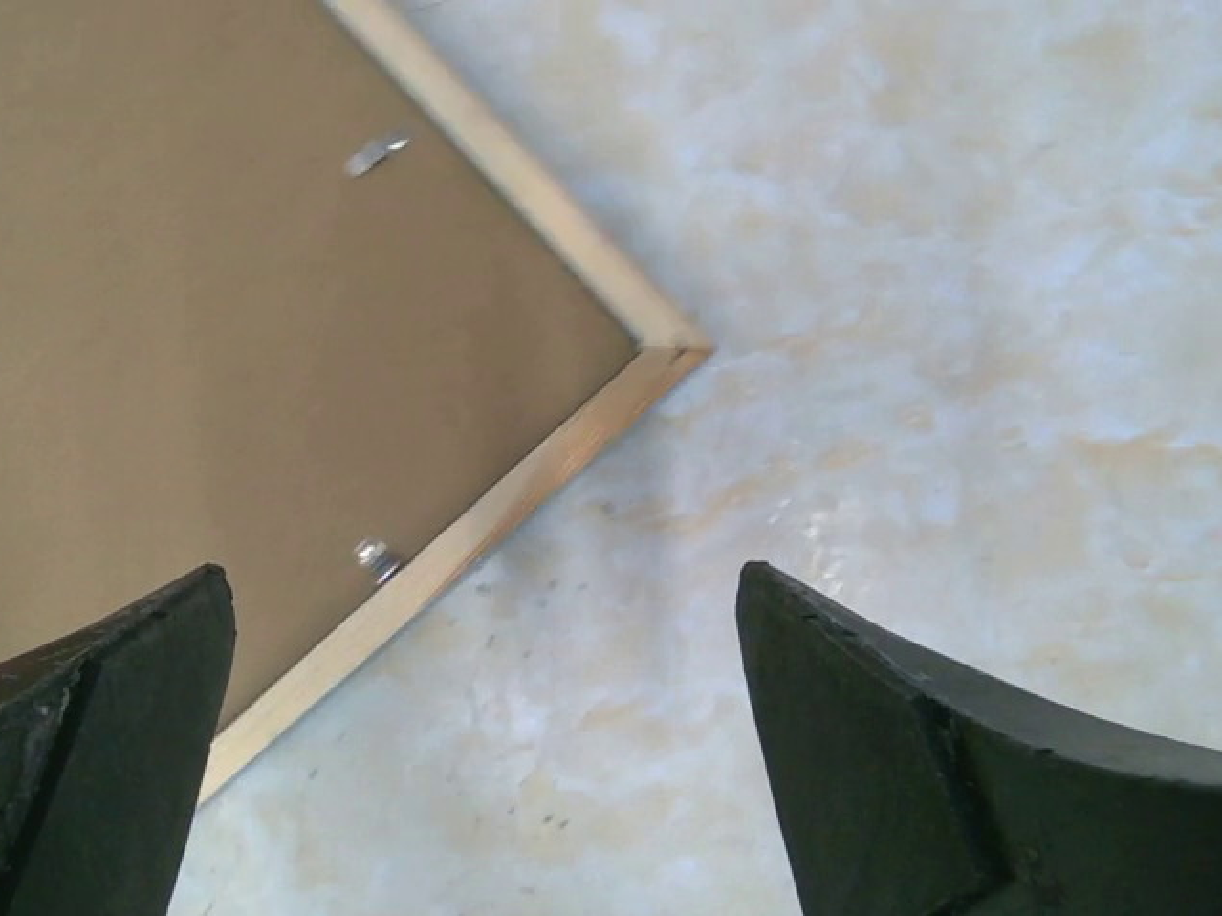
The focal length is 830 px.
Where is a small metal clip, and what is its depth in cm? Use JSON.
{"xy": [391, 142], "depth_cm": 29.4}
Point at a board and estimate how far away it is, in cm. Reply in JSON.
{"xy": [109, 348], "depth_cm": 31.2}
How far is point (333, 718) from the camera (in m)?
0.296
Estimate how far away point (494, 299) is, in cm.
28.7
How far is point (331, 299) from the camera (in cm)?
29.8
